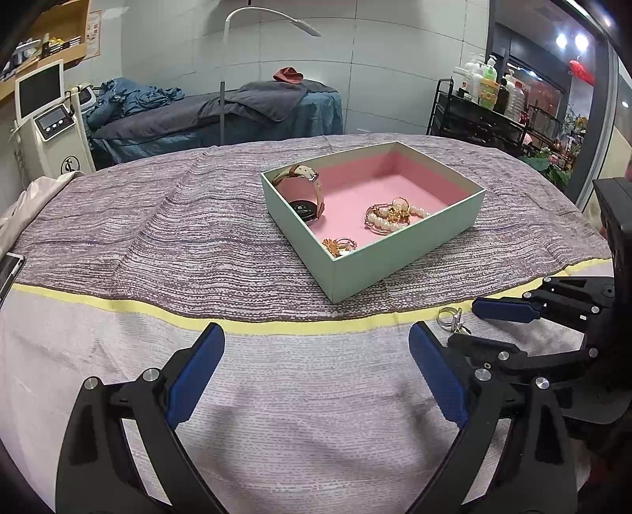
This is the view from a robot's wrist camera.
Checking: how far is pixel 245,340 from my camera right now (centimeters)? 15.6 cm
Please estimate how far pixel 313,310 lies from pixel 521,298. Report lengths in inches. 6.4 in
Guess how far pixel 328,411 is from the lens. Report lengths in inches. 4.8 in
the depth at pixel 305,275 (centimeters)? 20.4 cm
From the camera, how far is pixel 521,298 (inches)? 5.2 in
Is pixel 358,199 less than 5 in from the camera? no
